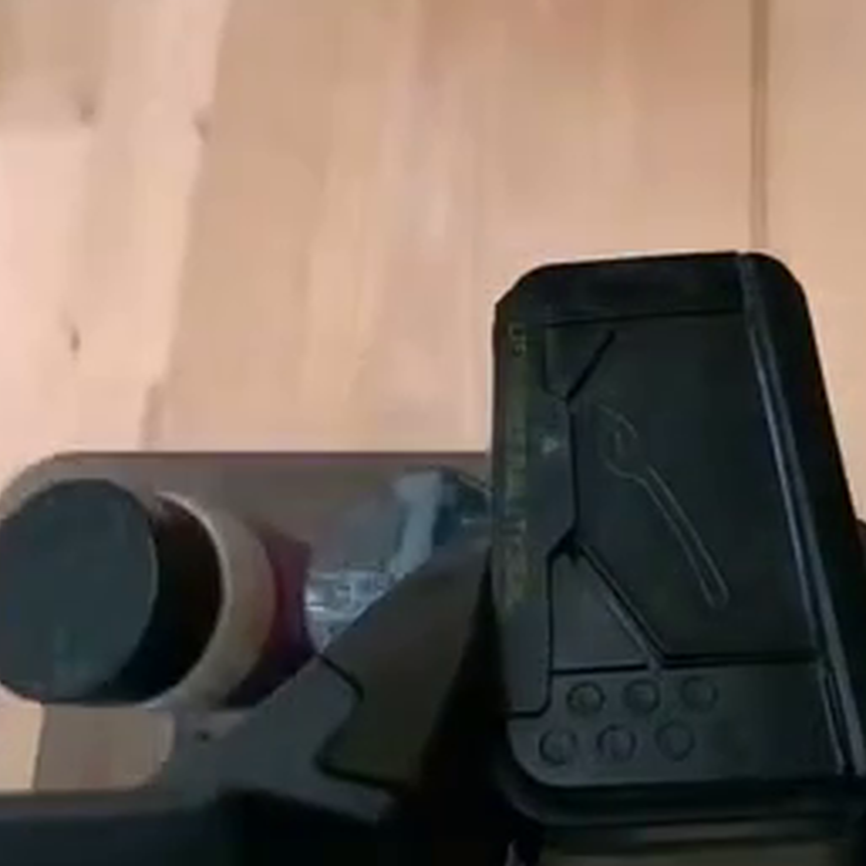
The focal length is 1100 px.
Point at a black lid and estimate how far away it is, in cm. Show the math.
Position in the image: (92, 588)
Opposite edges: (96, 480), (96, 702)
Apparent size = 702 - 480 = 222 px
Actual size ≈ 4.3 cm
Depth = focal length × actual size / apparent size = 1100 × 4.3 / 222 = 21.3 cm
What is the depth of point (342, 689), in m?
0.069
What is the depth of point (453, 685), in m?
0.071
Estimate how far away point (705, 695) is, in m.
0.078
